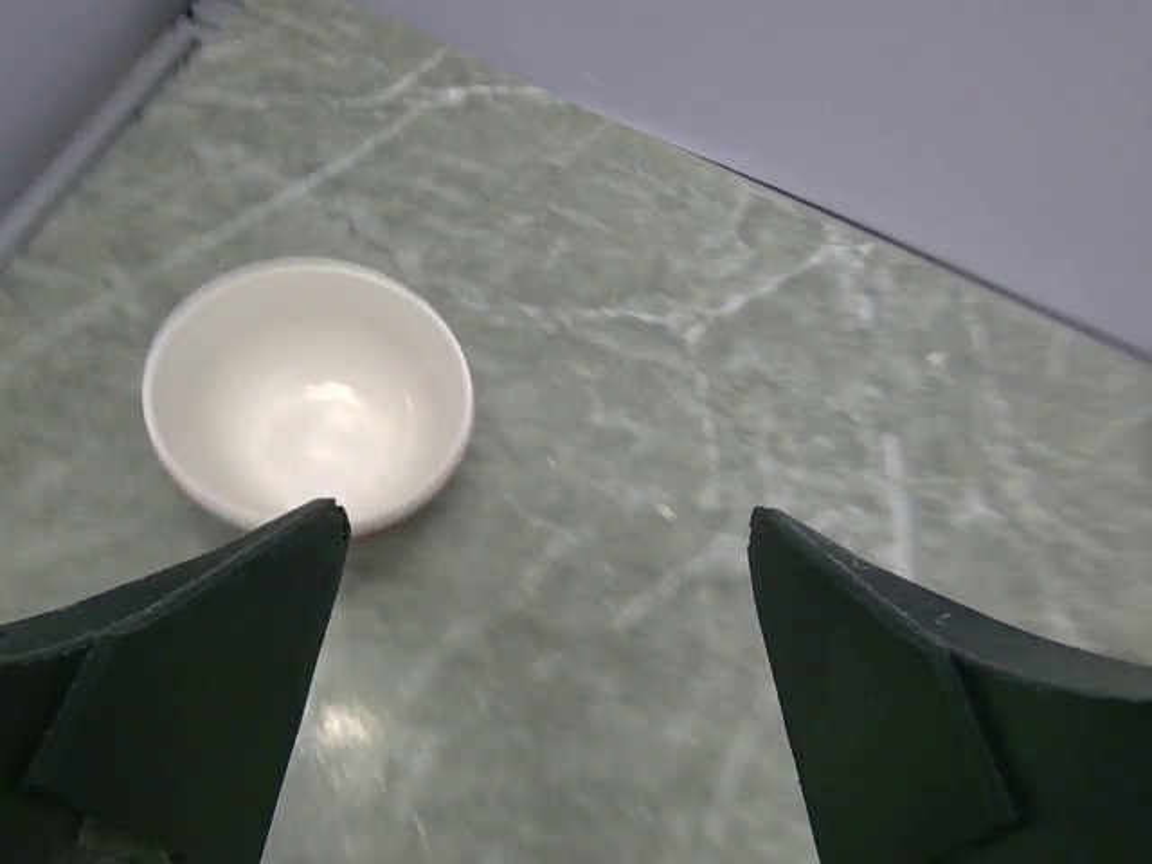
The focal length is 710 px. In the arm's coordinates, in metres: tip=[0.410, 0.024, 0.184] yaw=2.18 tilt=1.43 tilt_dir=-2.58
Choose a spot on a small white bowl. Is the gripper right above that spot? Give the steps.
Small white bowl: pixel (306, 396)
Where the gripper would land: (431, 680)
Offset right in the picture ~ -0.071 m
Offset up in the picture ~ 0.111 m
Picture right, in the arm's axes = (cos(yaw), sin(yaw)) = (cos(2.18), sin(2.18)) = (-0.572, 0.820)
Picture up, in the arm's axes = (-sin(yaw), cos(yaw)) = (-0.820, -0.572)
Move = offset right * picture right + offset up * picture up = -0.071 * (-0.572, 0.820) + 0.111 * (-0.820, -0.572) = (-0.050, -0.122) m
New position = tip + move = (0.410, 0.024) + (-0.050, -0.122) = (0.360, -0.098) m
Distance to move = sqrt((-0.050)**2 + (-0.122)**2) = 0.132 m
Lined up (within 0.02 m)? 0.132 >= 0.02, so no
